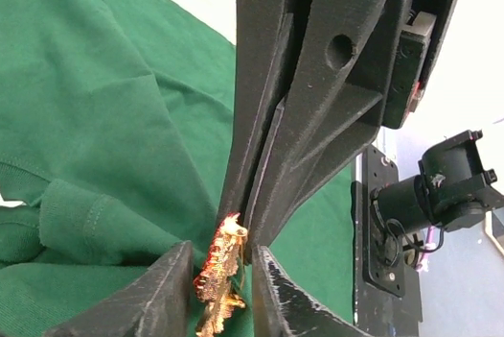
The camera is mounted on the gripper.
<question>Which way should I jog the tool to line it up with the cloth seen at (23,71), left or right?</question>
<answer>left</answer>
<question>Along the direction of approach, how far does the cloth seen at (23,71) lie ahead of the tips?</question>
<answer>15.8 centimetres</answer>
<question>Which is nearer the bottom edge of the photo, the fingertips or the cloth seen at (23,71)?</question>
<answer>the fingertips</answer>
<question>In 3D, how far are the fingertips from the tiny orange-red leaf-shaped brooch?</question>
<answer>1.6 centimetres</answer>
